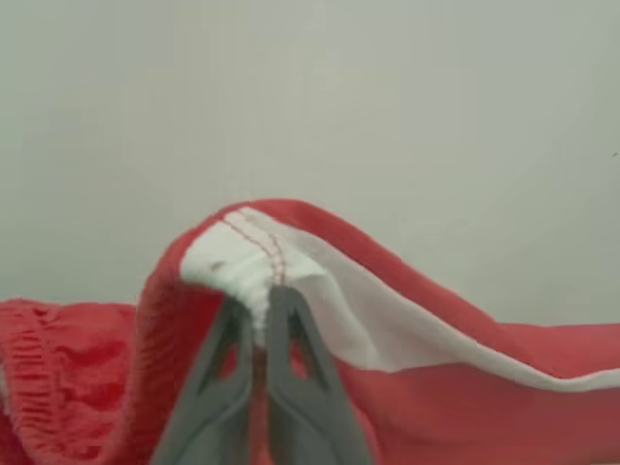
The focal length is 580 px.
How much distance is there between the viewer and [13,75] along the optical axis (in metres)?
0.331

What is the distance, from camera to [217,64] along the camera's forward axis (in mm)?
389

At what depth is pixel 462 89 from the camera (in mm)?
496

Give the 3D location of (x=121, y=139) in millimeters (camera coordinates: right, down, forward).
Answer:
(-125, -62, 379)

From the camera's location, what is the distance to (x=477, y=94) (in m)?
0.507

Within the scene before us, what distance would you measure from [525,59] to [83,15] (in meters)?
0.359

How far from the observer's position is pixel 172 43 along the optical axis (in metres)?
0.368

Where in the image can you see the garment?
(499, 398)

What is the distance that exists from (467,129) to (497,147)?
4.3 centimetres

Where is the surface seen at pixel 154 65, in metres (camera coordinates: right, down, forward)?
(-0.099, -0.106, 0.369)

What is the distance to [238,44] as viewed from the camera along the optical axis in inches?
15.33

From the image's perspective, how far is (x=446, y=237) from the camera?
1.867ft

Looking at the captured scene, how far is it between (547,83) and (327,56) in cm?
22.4

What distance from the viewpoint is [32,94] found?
13.40 inches

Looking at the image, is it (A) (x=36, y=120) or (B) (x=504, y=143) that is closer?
(A) (x=36, y=120)

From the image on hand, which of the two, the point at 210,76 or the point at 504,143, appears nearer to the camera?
the point at 210,76

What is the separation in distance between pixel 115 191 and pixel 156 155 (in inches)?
1.49
